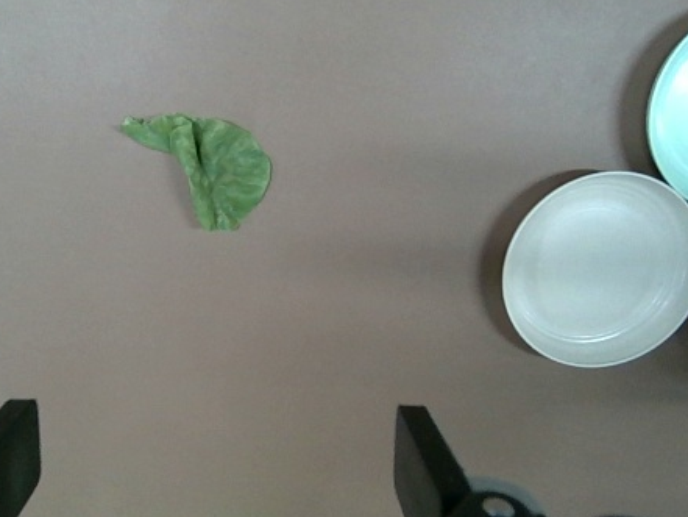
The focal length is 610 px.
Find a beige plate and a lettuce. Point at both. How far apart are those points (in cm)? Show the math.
Beige plate: pixel (601, 269), depth ≈ 59.5 cm
Lettuce: pixel (212, 164), depth ≈ 57.1 cm
Offset in the image plane ≈ 39.6 cm
Depth offset = 59.5 - 57.1 = 2.4 cm
Total distance = sqrt(offset in the image plane^2 + depth offset^2) = sqrt(39.6^2 + 2.4^2) = 39.7 cm
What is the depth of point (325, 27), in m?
0.556
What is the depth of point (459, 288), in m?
0.608
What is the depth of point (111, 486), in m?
0.653
